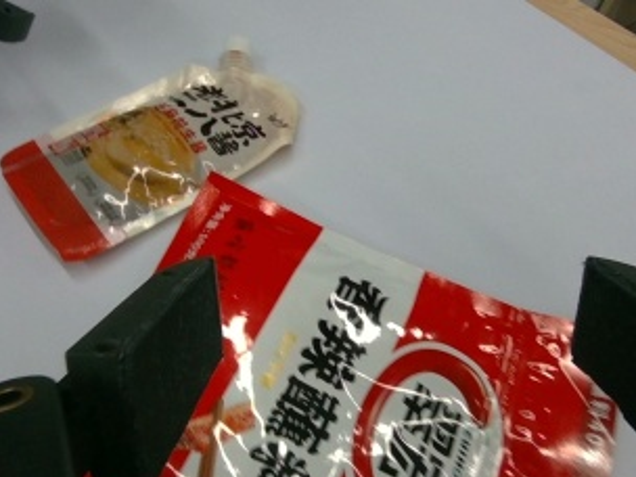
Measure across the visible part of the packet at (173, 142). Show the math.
True span ≈ 16.2 cm
Endpoints: (29, 215), (283, 87)
Apparent span = √((283 − 29)² + (215 − 87)²) = 284 px
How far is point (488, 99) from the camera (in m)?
0.322
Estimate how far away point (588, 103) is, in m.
0.331
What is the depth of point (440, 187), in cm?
27.4
